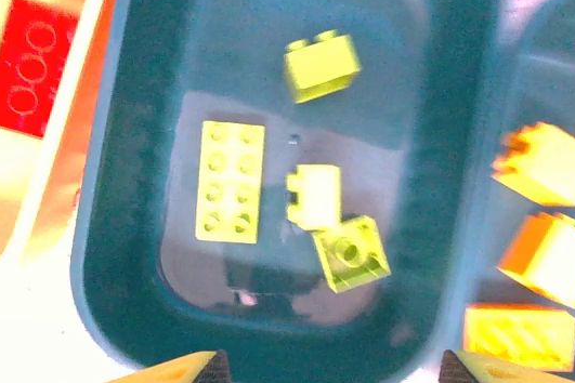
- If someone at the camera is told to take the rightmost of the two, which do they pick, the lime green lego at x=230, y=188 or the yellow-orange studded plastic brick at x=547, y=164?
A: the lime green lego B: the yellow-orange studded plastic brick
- B
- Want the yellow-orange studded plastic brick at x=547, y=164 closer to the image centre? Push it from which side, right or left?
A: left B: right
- B
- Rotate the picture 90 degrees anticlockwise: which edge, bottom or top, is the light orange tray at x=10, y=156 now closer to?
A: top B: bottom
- B
